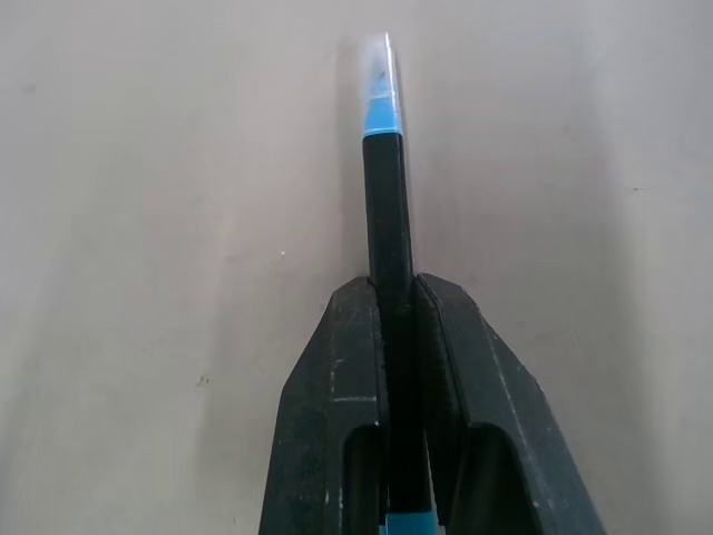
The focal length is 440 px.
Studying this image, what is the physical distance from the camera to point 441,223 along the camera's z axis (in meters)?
0.103

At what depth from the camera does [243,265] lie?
108 millimetres

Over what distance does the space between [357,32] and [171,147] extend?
61 millimetres

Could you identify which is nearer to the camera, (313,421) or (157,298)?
(313,421)

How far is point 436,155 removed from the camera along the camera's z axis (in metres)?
0.108

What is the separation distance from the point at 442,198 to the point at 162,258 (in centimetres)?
7.2

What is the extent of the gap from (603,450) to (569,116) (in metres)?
0.077

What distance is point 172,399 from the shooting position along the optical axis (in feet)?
0.332

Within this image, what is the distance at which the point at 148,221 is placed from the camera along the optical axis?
11.5 centimetres

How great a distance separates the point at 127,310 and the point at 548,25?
0.435 feet

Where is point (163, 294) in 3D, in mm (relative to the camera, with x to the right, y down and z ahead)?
(-48, 7, 109)

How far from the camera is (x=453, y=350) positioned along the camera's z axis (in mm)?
67

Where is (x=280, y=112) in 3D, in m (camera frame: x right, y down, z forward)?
(-0.021, -0.042, 0.118)

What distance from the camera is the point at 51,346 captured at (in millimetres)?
109

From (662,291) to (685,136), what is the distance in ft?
0.133

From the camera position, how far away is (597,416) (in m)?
0.086

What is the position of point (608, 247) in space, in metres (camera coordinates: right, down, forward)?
(0.056, -0.004, 0.097)

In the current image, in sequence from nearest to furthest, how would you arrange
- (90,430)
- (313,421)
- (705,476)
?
(313,421), (705,476), (90,430)

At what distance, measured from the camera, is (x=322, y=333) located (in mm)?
72

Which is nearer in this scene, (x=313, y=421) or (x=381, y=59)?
(x=313, y=421)

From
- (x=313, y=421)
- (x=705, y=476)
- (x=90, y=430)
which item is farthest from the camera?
(x=90, y=430)

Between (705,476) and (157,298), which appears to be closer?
(705,476)

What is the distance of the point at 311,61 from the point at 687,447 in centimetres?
12.5
